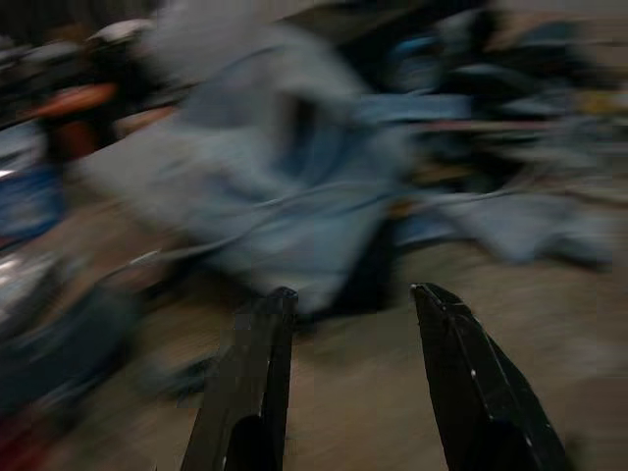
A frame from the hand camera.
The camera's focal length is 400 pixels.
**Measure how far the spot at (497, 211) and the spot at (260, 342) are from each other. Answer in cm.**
23.5 centimeters

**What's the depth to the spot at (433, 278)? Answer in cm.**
26.3 centimeters

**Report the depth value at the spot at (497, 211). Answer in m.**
0.271 meters

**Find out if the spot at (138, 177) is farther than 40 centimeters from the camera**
no

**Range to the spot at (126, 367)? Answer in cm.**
24.0 centimeters

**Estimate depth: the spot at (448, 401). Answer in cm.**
8.4 centimeters

